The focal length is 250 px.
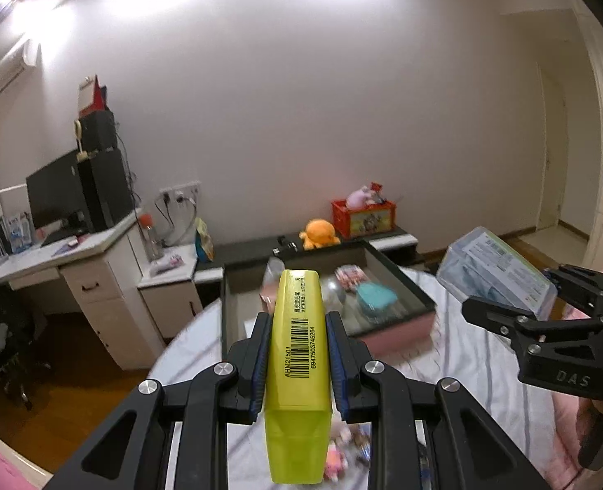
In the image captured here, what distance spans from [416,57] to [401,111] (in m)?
0.448

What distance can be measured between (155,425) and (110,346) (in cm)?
137.2

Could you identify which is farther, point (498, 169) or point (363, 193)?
point (498, 169)

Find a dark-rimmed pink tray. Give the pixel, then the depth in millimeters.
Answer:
(388, 333), 286 millimeters

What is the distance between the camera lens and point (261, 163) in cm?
131.2

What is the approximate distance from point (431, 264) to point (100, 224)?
6.905 feet

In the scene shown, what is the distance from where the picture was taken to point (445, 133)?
1.467 meters

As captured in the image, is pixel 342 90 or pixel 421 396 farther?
pixel 342 90

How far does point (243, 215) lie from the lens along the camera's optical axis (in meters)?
1.404

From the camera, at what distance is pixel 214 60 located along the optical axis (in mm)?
1022

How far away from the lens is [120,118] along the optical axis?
100.7cm

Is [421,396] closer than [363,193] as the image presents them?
Yes

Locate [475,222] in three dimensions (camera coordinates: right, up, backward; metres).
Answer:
(1.528, 0.207, -1.845)

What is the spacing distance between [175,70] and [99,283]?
111.7 cm

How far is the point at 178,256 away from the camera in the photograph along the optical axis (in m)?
1.161

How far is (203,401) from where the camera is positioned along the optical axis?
0.195 feet

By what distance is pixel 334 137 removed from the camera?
4.404ft

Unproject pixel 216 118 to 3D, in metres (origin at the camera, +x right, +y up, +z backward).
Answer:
(-0.437, 0.666, -1.158)
